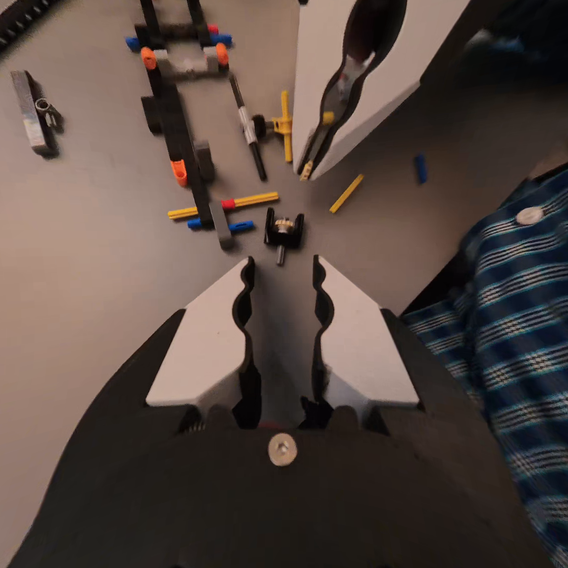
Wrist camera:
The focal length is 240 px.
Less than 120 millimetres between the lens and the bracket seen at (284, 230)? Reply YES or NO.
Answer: NO
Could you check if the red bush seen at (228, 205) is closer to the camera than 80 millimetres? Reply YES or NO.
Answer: NO
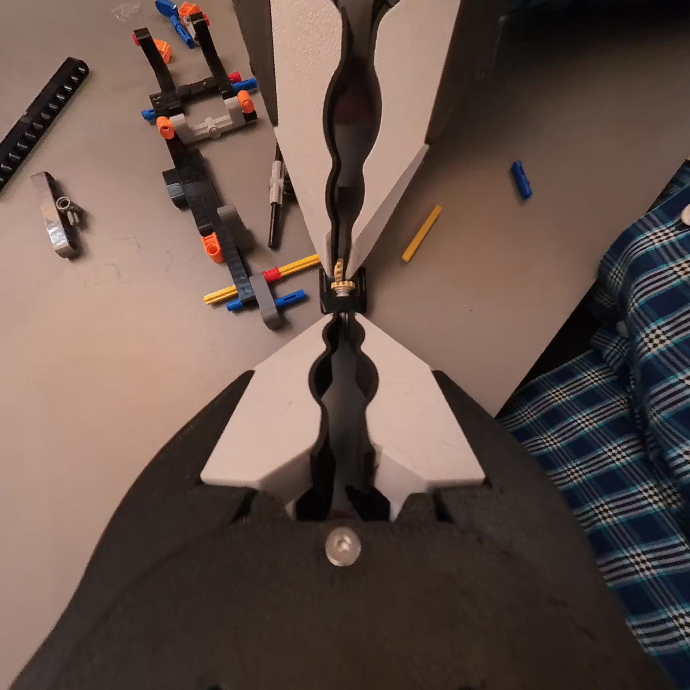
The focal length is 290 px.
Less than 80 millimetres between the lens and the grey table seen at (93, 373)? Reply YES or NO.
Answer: NO
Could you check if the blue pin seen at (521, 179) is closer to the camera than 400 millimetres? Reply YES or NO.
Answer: YES
